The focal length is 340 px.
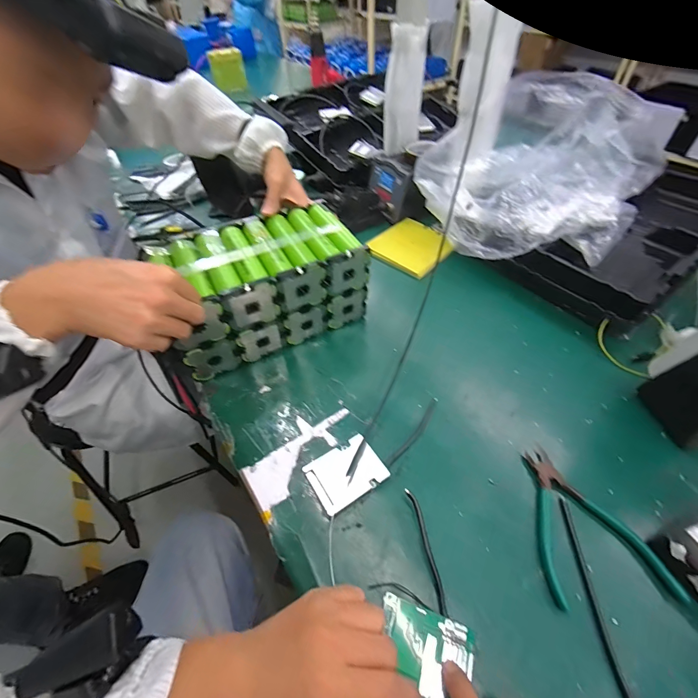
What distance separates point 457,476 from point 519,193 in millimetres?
449

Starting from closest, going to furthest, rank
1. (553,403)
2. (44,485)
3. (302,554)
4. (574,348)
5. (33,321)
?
(33,321)
(302,554)
(553,403)
(574,348)
(44,485)

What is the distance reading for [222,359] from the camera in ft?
1.538

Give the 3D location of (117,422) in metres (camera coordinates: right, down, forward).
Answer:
(-0.465, 0.148, 0.687)

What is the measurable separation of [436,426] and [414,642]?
0.214 metres

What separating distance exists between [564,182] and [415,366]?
1.301 feet

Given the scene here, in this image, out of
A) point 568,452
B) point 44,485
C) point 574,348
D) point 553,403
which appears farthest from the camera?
point 44,485

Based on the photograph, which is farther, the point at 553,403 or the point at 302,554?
the point at 553,403

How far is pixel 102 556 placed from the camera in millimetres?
930

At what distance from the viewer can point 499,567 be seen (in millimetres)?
330

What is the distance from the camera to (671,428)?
40.0 centimetres

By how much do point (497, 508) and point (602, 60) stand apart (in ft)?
9.161

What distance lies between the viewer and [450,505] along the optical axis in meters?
0.367

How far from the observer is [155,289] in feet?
0.952

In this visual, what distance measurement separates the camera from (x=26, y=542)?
0.967m

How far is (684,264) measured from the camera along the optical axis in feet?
1.627

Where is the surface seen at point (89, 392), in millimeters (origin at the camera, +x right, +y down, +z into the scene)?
(-491, 81, 645)

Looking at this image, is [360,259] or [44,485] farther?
[44,485]

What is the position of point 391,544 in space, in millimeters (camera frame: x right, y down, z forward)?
(42, 196, 343)

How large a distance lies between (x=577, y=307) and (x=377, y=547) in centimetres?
45.7

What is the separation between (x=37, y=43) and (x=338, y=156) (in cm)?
61.6

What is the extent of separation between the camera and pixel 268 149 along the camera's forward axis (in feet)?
1.714

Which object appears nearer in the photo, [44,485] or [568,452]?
[568,452]
